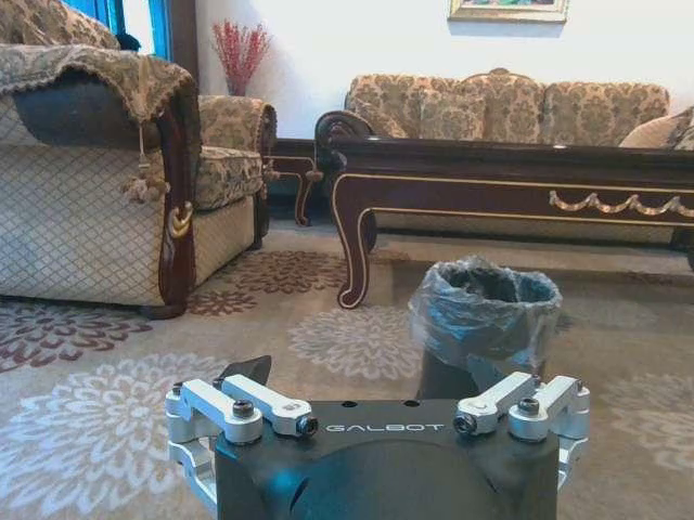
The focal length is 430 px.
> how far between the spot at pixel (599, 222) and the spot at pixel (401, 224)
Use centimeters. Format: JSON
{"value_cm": 130.6}
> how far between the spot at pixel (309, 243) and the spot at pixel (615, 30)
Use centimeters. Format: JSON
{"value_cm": 262.2}
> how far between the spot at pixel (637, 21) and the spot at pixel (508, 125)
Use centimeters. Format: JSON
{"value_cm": 116.3}
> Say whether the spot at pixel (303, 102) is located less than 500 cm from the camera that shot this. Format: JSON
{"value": true}
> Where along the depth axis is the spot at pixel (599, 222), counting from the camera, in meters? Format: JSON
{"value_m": 1.175}
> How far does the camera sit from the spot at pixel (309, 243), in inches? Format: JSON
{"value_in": 85.4}
